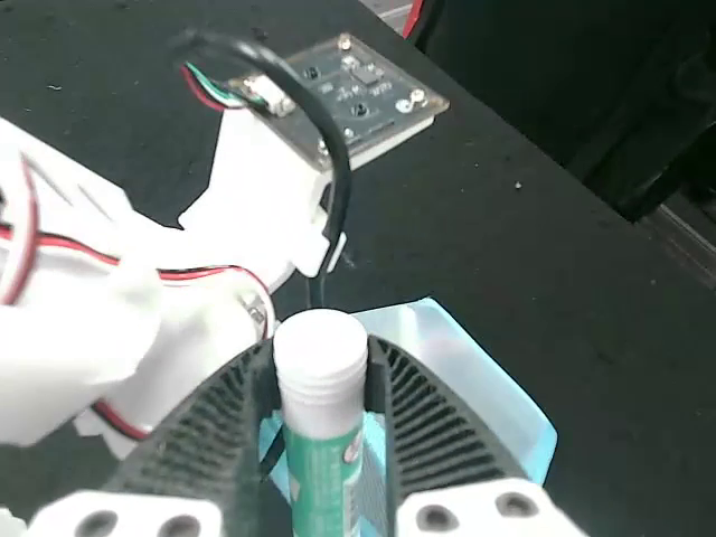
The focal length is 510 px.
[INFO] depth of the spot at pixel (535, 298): 393 mm
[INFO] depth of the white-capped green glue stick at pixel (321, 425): 121 mm
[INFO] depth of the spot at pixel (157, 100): 438 mm
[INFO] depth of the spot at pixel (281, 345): 118 mm
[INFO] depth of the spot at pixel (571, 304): 394 mm
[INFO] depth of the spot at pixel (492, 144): 467 mm
